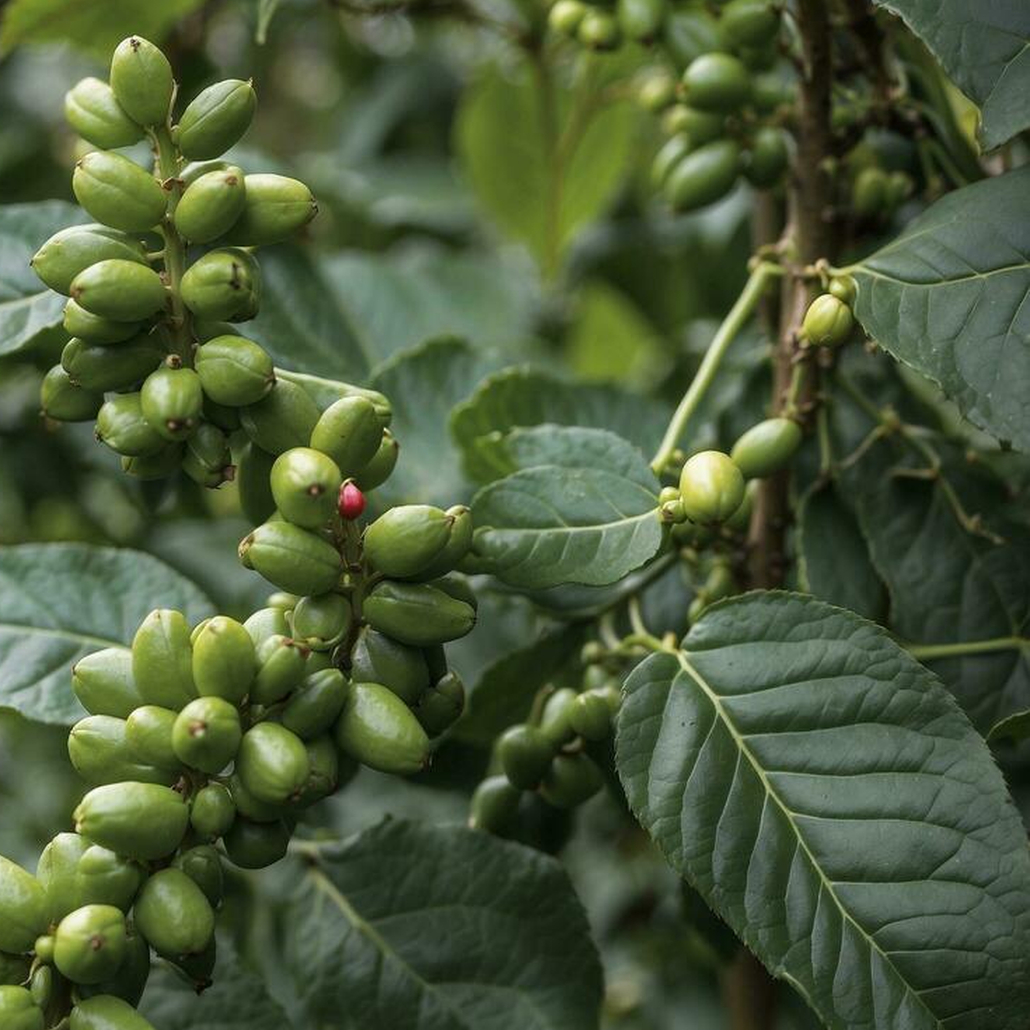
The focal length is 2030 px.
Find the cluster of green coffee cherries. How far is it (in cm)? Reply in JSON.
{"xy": [163, 275], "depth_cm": 28.5}
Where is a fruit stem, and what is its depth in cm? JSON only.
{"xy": [713, 360], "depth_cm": 30.4}
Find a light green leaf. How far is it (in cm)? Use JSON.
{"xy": [18, 621], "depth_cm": 32.3}
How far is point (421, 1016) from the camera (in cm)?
31.9
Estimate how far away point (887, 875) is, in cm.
27.0
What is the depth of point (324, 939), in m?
0.330
